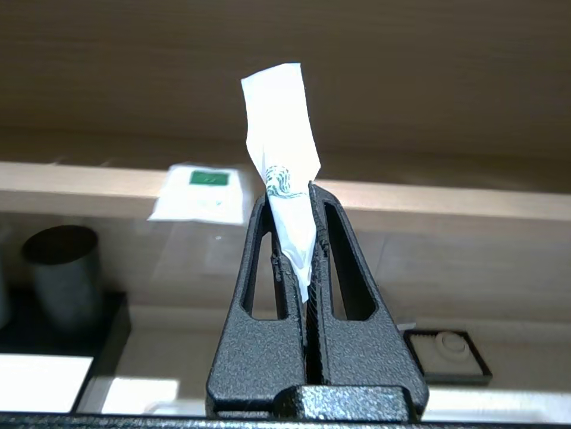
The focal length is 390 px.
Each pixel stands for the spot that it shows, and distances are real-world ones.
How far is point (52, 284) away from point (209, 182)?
229 mm

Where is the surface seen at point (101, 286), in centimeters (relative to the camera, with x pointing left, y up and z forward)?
(22.2, -8.7, 45.5)

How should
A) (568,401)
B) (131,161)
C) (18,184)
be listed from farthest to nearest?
1. (568,401)
2. (131,161)
3. (18,184)

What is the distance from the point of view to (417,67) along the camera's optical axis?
1.446 feet

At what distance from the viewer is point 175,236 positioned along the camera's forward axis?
1.630 feet

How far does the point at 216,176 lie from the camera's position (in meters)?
0.358

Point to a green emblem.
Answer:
[282, 181]

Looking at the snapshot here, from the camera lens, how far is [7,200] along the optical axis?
312 millimetres

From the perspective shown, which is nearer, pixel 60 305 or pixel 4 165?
pixel 4 165

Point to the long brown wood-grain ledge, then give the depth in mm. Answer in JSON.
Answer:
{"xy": [477, 206], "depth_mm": 363}

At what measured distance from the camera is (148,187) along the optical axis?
0.327 meters

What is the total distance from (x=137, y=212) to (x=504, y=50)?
418 mm

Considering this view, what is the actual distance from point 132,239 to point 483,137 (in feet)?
1.491

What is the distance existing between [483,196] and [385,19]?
20.8 centimetres

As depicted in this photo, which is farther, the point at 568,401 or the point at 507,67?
the point at 568,401

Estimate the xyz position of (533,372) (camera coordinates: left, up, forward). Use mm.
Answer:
(-355, -227, 570)

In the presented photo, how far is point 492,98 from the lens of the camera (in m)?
0.461

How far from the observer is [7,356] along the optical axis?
414 mm

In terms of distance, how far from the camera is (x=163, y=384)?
487 millimetres
